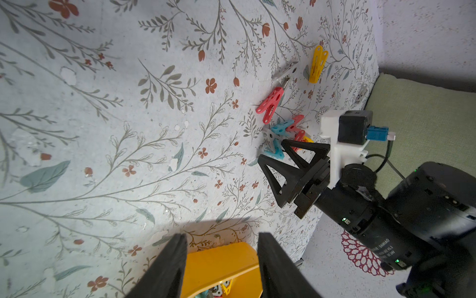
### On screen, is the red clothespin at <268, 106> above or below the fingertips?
above

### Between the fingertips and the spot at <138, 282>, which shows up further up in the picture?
the fingertips

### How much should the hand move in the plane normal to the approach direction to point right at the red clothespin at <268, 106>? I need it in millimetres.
63 mm right; 28 mm up

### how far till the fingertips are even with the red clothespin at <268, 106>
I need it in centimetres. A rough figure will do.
about 19 cm

